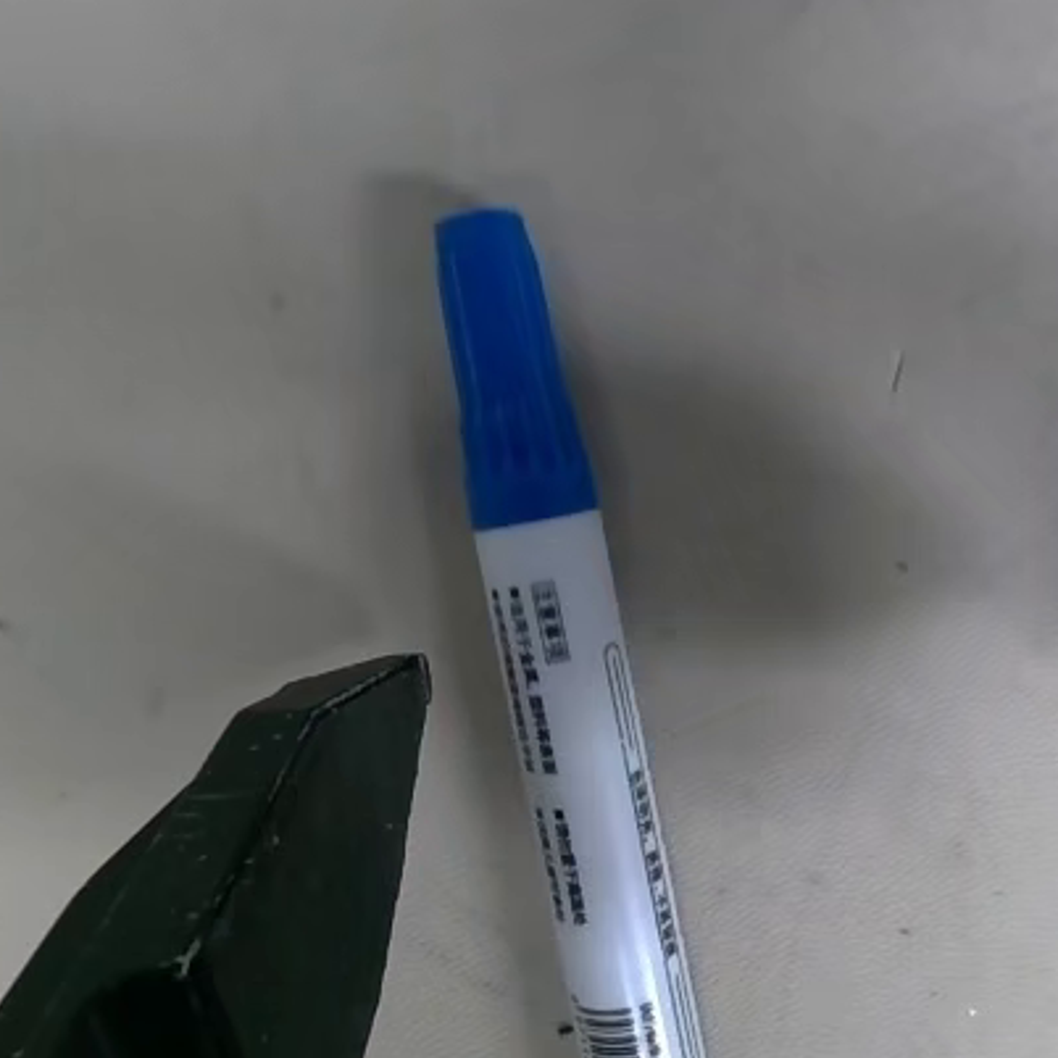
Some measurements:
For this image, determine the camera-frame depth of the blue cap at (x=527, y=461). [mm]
Approx. 105 mm
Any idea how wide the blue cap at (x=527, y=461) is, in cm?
Approx. 1.0 cm
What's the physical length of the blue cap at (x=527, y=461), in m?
Approx. 0.032 m
